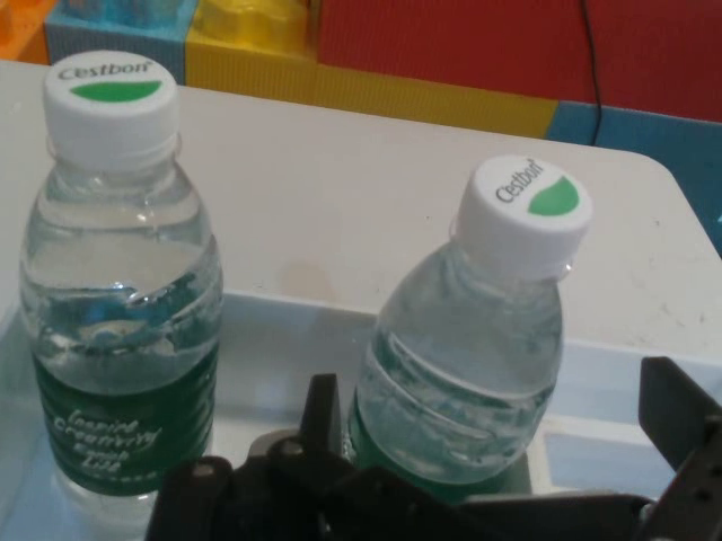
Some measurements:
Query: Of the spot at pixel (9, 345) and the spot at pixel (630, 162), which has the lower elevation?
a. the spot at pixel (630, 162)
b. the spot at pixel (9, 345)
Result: a. the spot at pixel (630, 162)
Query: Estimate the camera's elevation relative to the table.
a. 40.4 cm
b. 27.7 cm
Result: b. 27.7 cm
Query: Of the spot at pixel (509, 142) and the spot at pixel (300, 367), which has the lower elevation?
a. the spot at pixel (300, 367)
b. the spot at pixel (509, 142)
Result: b. the spot at pixel (509, 142)
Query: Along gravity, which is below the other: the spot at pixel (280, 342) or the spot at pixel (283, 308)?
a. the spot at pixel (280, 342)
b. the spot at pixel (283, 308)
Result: a. the spot at pixel (280, 342)
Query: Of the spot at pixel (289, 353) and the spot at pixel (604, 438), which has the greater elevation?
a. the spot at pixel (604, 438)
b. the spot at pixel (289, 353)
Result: a. the spot at pixel (604, 438)
